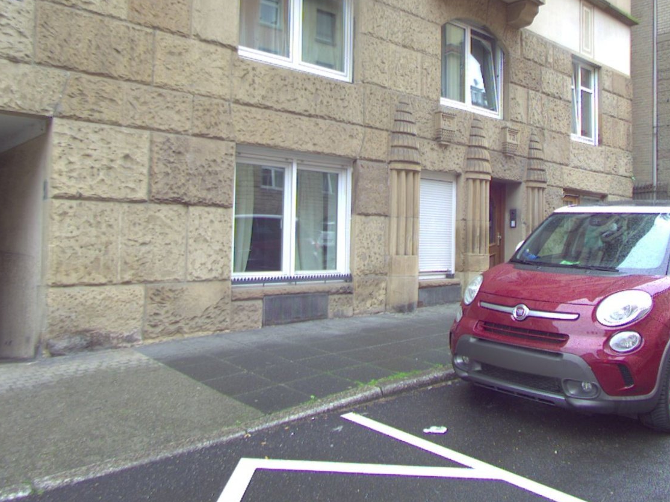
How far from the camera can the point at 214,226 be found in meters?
7.02

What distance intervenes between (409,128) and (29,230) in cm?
530

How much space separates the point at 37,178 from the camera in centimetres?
621

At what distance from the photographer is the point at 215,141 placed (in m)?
6.96

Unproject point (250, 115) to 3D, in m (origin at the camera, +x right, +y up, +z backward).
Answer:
(-1.03, 1.60, -7.24)

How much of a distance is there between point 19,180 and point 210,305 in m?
2.57

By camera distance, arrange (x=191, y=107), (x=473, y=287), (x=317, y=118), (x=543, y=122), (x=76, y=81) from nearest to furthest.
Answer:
(x=473, y=287) → (x=76, y=81) → (x=191, y=107) → (x=317, y=118) → (x=543, y=122)

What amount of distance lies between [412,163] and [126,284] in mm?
4513

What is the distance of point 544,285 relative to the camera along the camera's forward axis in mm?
4514

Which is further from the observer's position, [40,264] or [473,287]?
[40,264]

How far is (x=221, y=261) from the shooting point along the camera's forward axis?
7.08m

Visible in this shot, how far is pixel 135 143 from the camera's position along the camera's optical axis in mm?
6318

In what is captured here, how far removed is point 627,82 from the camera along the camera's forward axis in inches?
558

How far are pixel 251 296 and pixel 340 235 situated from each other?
177 centimetres

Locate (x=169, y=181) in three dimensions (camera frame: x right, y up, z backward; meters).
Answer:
(-1.84, 0.74, -6.59)

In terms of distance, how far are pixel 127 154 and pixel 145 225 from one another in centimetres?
76

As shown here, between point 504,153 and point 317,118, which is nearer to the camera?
point 317,118

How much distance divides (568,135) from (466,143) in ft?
11.6

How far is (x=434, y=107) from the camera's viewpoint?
31.1ft

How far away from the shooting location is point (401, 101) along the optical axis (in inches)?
352

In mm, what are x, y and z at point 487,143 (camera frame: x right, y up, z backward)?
(2650, 1790, -10273)

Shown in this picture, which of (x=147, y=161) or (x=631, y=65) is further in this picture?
(x=631, y=65)

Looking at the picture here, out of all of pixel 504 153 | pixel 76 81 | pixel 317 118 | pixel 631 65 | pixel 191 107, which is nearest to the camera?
pixel 76 81
